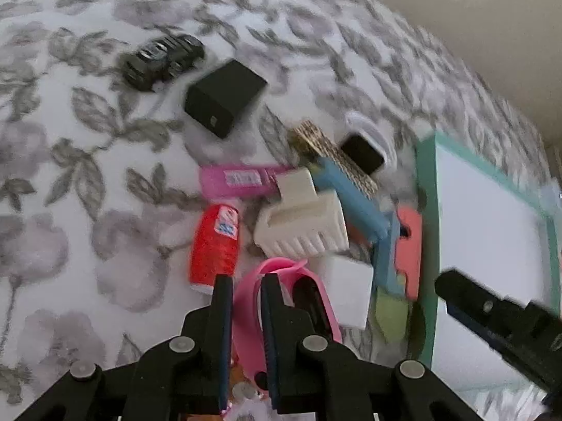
Which way would you flick the black toy car at (161, 60), left or right from the camera's view, to shrink its gap to the pink watch at (247, 335)?
right
Camera's view: is rightward or leftward the way to push the pink watch at (247, 335) so it ends up touching the black toy car at (161, 60)?
leftward
A robot must accept the correct claim about distance to the camera. Which does it accept: the red bottle at (216, 244) is nearer or the pink watch at (247, 335) is nearer?
the pink watch is nearer
If the screen darkens row by row starting at the top, which of the red bottle at (216, 244) or the pink watch at (247, 335) goes dark first?
the red bottle
